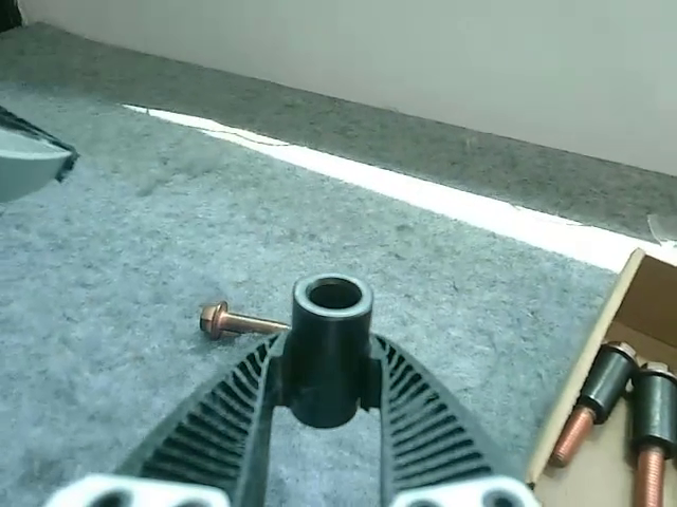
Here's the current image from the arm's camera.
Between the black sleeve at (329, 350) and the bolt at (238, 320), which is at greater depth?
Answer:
The bolt
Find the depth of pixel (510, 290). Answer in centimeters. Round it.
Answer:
Roughly 29 centimeters
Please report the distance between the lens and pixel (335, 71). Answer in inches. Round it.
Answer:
Roughly 19 inches
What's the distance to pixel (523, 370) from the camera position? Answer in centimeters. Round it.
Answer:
Roughly 25 centimeters
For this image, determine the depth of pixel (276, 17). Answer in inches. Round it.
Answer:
Roughly 19 inches
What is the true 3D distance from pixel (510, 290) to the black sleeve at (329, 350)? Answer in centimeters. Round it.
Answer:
Roughly 21 centimeters
